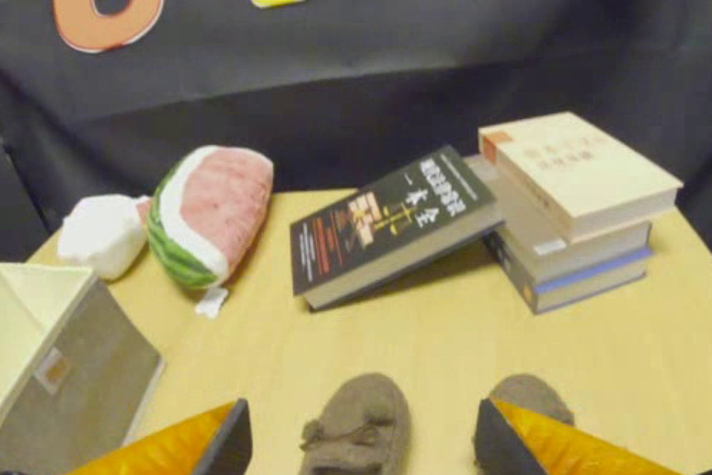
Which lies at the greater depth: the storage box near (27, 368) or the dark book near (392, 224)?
I think the dark book.
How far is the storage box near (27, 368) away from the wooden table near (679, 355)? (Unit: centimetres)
My estimate is 60.7 cm.
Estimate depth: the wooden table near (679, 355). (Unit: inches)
14.7 in.
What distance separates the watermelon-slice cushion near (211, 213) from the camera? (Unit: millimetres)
589 mm from the camera.
